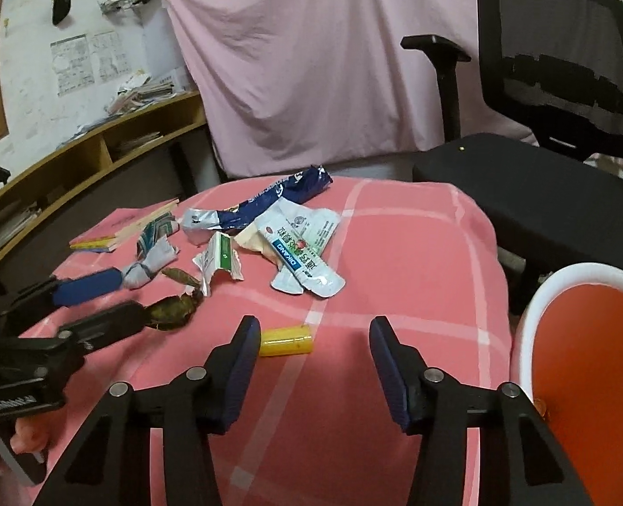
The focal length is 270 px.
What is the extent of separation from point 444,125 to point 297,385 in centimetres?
58.5

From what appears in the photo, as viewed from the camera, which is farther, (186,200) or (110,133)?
(110,133)

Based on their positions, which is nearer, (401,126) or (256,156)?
(401,126)

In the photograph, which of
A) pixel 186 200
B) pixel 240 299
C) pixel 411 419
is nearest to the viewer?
pixel 411 419

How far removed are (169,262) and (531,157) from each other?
0.60m

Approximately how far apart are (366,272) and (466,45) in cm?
89.6

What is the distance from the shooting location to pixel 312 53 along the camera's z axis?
76.7cm

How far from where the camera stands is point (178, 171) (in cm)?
129.3

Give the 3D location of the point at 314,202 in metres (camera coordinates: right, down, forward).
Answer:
(0.003, -0.048, 0.257)

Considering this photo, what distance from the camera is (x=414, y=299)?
0.502 ft

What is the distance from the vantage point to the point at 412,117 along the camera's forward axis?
75.1cm

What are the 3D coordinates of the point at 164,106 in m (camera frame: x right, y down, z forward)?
(-0.583, -0.578, 0.851)

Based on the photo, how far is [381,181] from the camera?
0.992 ft

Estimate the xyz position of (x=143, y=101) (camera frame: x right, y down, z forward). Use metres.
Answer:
(-0.642, -0.578, 0.772)

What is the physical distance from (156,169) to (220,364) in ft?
4.60

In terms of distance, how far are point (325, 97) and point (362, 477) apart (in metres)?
1.01

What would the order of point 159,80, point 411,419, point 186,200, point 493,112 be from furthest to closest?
1. point 159,80
2. point 493,112
3. point 186,200
4. point 411,419

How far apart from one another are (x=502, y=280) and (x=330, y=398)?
163 millimetres

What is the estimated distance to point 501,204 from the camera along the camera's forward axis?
28.0cm

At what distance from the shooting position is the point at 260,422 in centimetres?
10.9

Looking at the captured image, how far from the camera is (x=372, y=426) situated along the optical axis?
0.10 m

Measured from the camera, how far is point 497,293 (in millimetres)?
159

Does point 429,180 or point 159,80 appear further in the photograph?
point 159,80
